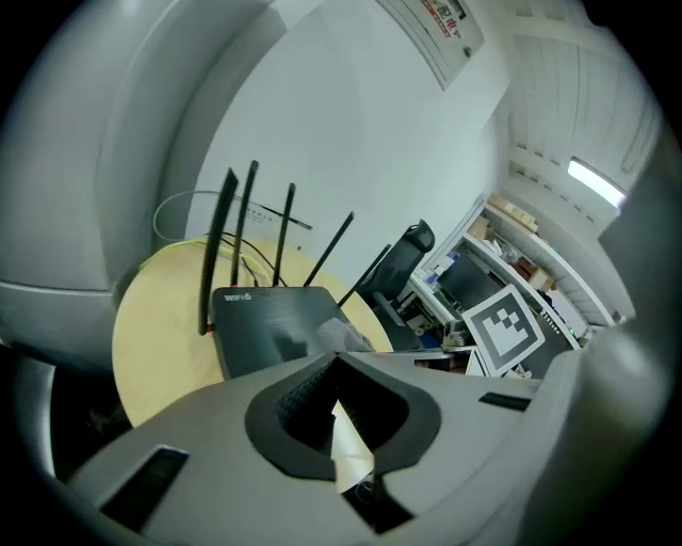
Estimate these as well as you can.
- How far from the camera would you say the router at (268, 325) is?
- 22.2 centimeters
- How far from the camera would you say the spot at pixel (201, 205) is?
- 37.5 centimeters
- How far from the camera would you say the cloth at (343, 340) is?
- 19.5 centimeters
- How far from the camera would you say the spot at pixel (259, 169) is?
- 39.4 centimeters
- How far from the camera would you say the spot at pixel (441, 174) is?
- 75.0 centimeters
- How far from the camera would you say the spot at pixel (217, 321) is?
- 17.7 centimeters
